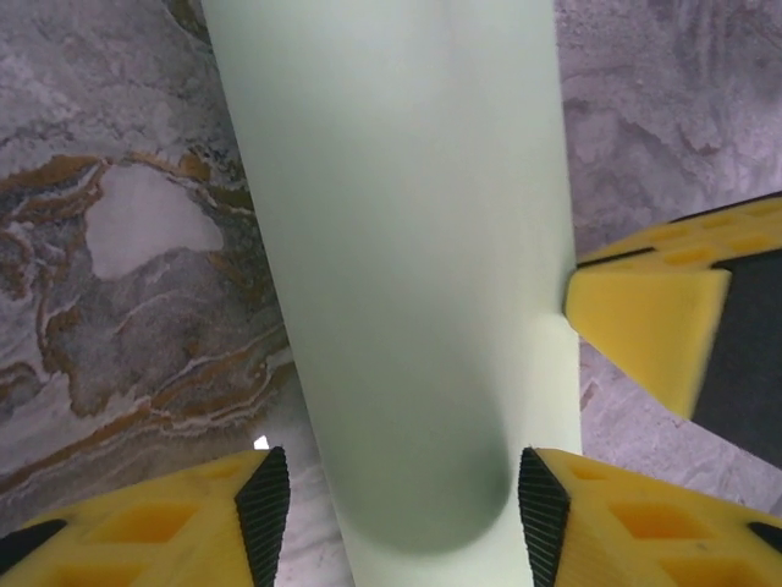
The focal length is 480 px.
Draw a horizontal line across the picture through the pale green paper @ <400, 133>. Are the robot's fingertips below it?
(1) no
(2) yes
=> (2) yes
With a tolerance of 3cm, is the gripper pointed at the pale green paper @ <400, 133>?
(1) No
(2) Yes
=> (1) No
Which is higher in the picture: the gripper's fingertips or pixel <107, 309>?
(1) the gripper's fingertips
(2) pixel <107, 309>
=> (2) pixel <107, 309>
